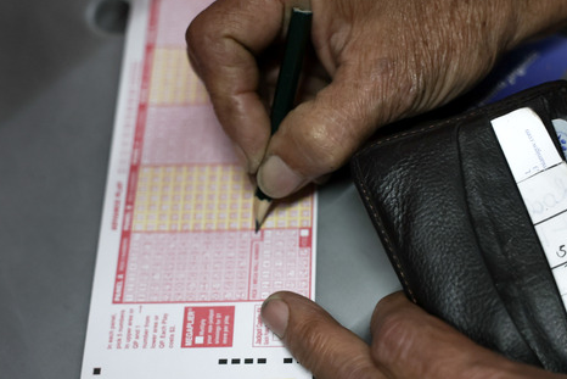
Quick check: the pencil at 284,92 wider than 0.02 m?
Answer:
no
